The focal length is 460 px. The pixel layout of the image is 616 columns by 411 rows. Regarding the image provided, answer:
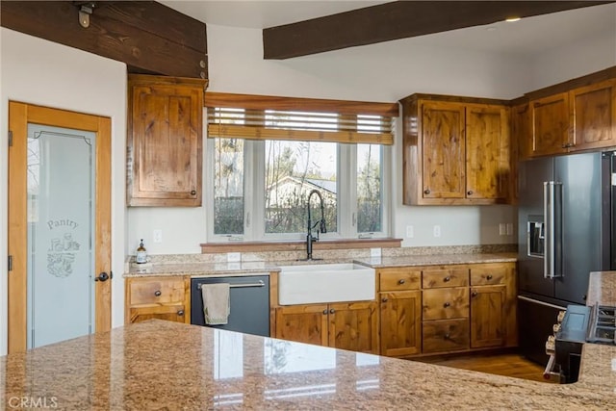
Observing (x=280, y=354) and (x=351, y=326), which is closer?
(x=280, y=354)

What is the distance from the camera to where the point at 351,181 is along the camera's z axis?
13.9 feet

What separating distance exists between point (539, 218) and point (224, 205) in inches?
102

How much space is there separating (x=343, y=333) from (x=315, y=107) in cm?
191

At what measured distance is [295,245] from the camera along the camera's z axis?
156 inches

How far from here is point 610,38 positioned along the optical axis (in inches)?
153

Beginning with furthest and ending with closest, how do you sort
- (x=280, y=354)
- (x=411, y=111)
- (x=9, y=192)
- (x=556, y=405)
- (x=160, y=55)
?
(x=411, y=111) → (x=160, y=55) → (x=9, y=192) → (x=280, y=354) → (x=556, y=405)

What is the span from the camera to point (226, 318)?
318 centimetres

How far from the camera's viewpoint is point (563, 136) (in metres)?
3.68

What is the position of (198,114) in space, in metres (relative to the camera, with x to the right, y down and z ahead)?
(-0.82, -0.69, 3.47)

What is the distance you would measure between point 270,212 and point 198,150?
0.90 meters

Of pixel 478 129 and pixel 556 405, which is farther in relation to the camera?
pixel 478 129

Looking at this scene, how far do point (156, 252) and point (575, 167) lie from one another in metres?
3.27

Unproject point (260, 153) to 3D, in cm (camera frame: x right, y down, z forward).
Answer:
(-41, -45, 401)

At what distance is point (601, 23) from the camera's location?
12.3 ft

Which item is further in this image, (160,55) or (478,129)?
(478,129)

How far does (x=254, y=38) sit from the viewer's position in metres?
3.87

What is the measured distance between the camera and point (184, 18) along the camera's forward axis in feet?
11.7

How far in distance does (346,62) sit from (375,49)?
0.93 feet

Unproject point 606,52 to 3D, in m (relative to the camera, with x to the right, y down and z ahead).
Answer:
(2.53, -1.30, 3.90)

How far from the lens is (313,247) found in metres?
3.98

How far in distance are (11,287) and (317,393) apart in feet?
7.30

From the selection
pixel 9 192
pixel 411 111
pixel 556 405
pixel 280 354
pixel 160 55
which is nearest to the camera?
pixel 556 405
